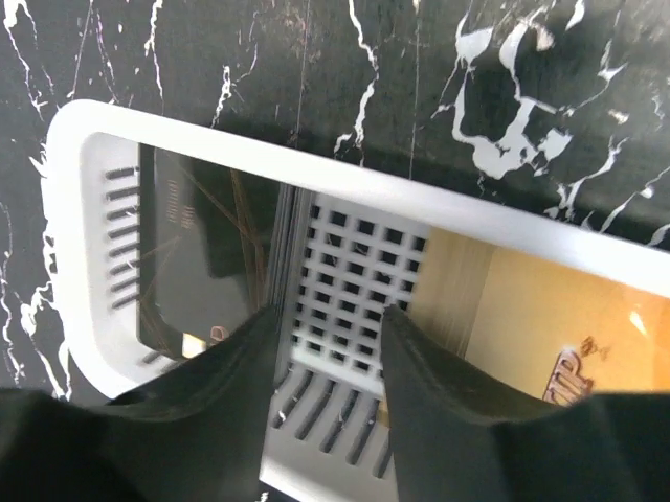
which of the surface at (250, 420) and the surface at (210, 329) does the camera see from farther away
The surface at (210, 329).

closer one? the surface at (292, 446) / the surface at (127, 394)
The surface at (127, 394).

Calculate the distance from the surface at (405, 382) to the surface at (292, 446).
6.9 cm.

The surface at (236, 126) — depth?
15.6 cm.

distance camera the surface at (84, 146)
13.1 cm.

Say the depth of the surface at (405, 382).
9.4 cm.

